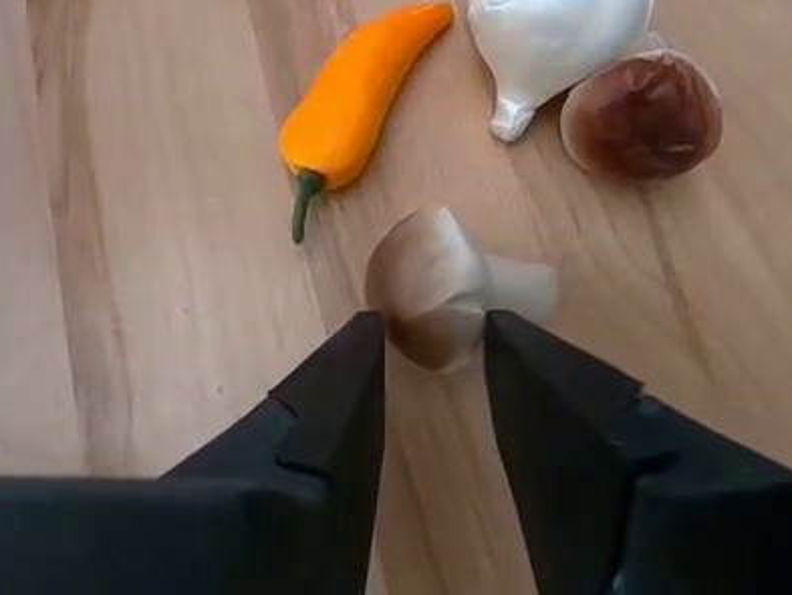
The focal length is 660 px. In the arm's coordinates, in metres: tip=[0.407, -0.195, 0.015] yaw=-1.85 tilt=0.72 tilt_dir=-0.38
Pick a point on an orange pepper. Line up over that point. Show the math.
Orange pepper: pixel (353, 81)
Going straight down, the gripper lands at: (434, 353)
Offset right in the image ≈ -0.014 m
Offset up in the image ≈ 0.053 m
Image right, in the arm's axes = (cos(yaw), sin(yaw)) = (cos(-1.85), sin(-1.85)) = (-0.276, -0.961)
Image up, in the arm's axes = (-sin(yaw), cos(yaw)) = (0.961, -0.276)
Move = offset right × image right + offset up × image up = -0.014 × (-0.276, -0.961) + 0.053 × (0.961, -0.276) = (0.055, -0.001) m
Goal = tip + move = (0.407, -0.195) + (0.055, -0.001) = (0.462, -0.196) m
Distance to move = √(0.055² + (-0.001)²) = 0.055 m
Lined up before the move (within 0.02 m)? 0.055 ≥ 0.02, so no
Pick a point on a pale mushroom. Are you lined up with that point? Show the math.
Pale mushroom: pixel (434, 285)
Going straight down, the gripper lands at: (434, 353)
Offset right in the image ≈ 0.000 m
Offset up in the image ≈ 0.010 m
Image right, in the arm's axes = (cos(yaw), sin(yaw)) = (cos(-1.85), sin(-1.85)) = (-0.276, -0.961)
Image up, in the arm's axes = (-sin(yaw), cos(yaw)) = (0.961, -0.276)
Move = offset right × image right + offset up × image up = 0.000 × (-0.276, -0.961) + 0.010 × (0.961, -0.276) = (0.010, -0.003) m
Goal = tip + move = (0.407, -0.195) + (0.010, -0.003) = (0.417, -0.198) m
Distance to move = √(0.010² + (-0.003)²) = 0.010 m
Lined up (within 0.02 m)? 0.010 < 0.02, so yes
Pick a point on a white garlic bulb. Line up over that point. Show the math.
White garlic bulb: pixel (551, 7)
Going straight down, the gripper lands at: (434, 353)
Offset right in the image ≈ 0.021 m
Offset up in the image ≈ 0.059 m
Image right, in the arm's axes = (cos(yaw), sin(yaw)) = (cos(-1.85), sin(-1.85)) = (-0.276, -0.961)
Image up, in the arm's axes = (-sin(yaw), cos(yaw)) = (0.961, -0.276)
Move = offset right × image right + offset up × image up = 0.021 × (-0.276, -0.961) + 0.059 × (0.961, -0.276) = (0.051, -0.036) m
Goal = tip + move = (0.407, -0.195) + (0.051, -0.036) = (0.458, -0.231) m
Distance to move = √(0.051² + (-0.036)²) = 0.062 m
Lined up before the move (within 0.02 m)? 0.062 ≥ 0.02, so no
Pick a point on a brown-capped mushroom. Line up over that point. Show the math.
Brown-capped mushroom: pixel (641, 113)
Going straight down, the gripper lands at: (434, 353)
Offset right in the image ≈ 0.039 m
Offset up in the image ≈ 0.042 m
Image right, in the arm's axes = (cos(yaw), sin(yaw)) = (cos(-1.85), sin(-1.85)) = (-0.276, -0.961)
Image up, in the arm's axes = (-sin(yaw), cos(yaw)) = (0.961, -0.276)
Move = offset right × image right + offset up × image up = 0.039 × (-0.276, -0.961) + 0.042 × (0.961, -0.276) = (0.030, -0.049) m
Goal = tip + move = (0.407, -0.195) + (0.030, -0.049) = (0.437, -0.244) m
Distance to move = √(0.030² + (-0.049)²) = 0.057 m
Lined up before the move (within 0.02 m)? 0.057 ≥ 0.02, so no
